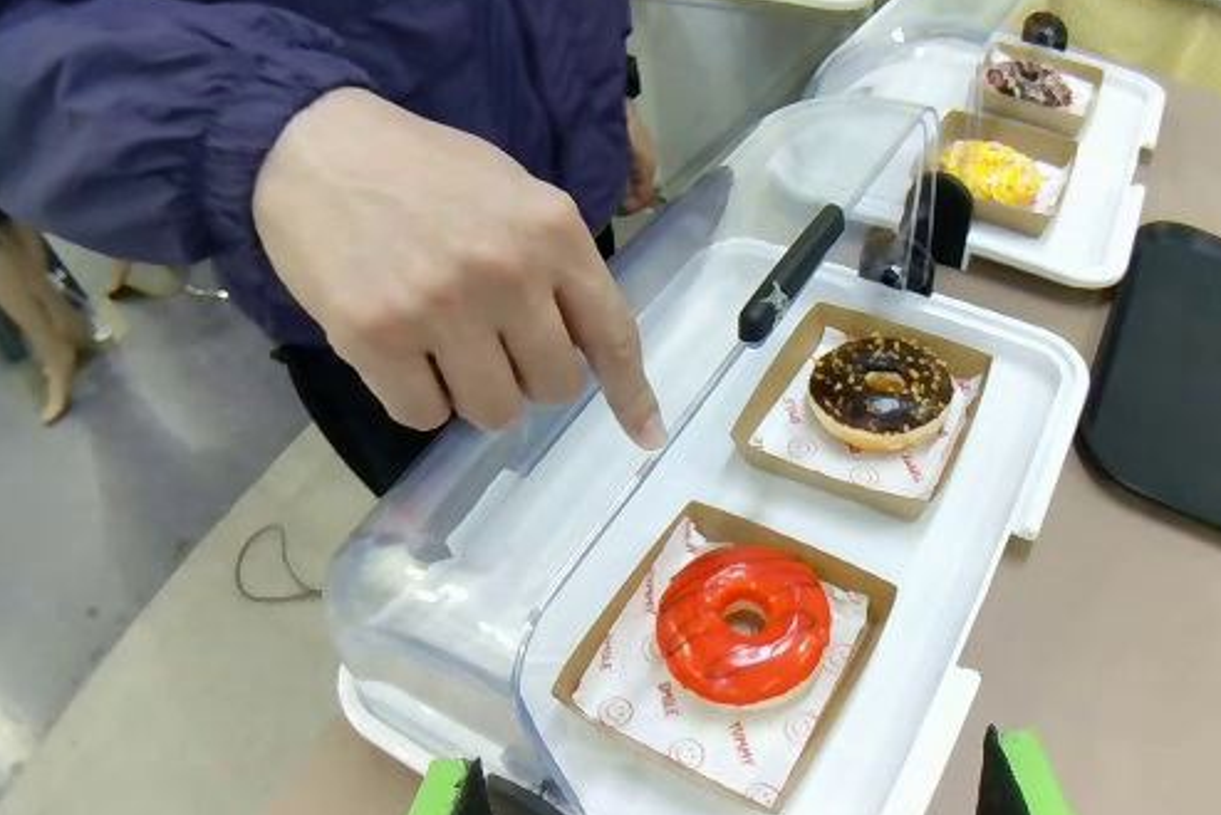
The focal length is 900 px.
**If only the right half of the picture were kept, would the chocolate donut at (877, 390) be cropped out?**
no

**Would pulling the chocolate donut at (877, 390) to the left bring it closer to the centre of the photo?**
yes

